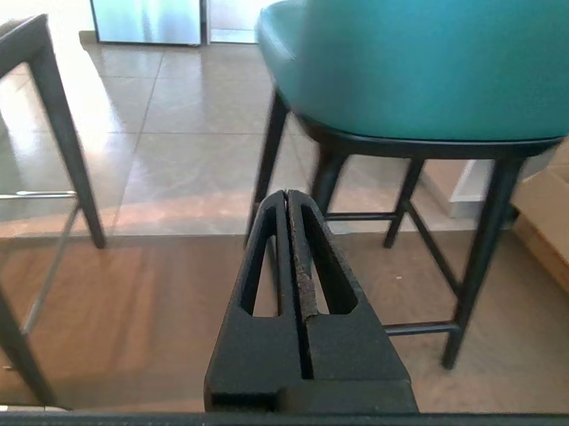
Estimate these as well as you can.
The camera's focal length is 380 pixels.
(1) From the teal stool near (437, 59), how far is the spot at (343, 28)?
Solution: 9.1 centimeters
(2) From the spot at (345, 210), how far is the spot at (79, 103)?
Solution: 126.0 centimeters
(3) From the spot at (520, 362), how far is the spot at (177, 355)?
Solution: 74.9 centimeters
(4) From the spot at (64, 59), how far is the spot at (176, 73)?
Solution: 66.0 centimeters
(5) Checking: how far is the teal stool near (437, 59) from my camera right now?
Solution: 36.1 centimeters
(6) Which of the two, the spot at (176, 73) or the spot at (345, 210), is further from the camera?
Solution: the spot at (176, 73)
